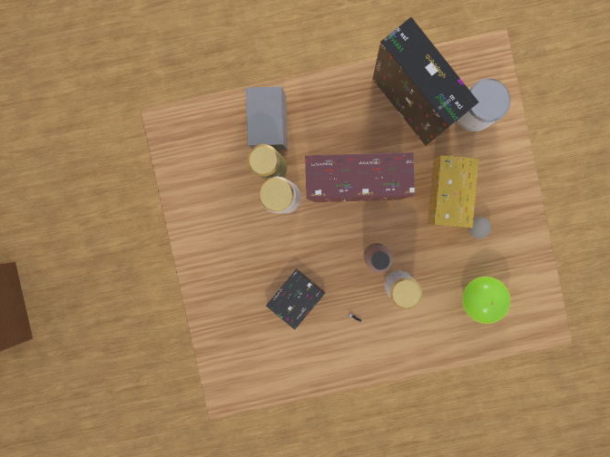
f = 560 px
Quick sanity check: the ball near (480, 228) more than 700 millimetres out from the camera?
yes

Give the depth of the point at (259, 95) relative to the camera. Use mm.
974 millimetres

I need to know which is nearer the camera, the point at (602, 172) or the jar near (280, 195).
the jar near (280, 195)

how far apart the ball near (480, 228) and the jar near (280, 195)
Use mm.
369 millimetres

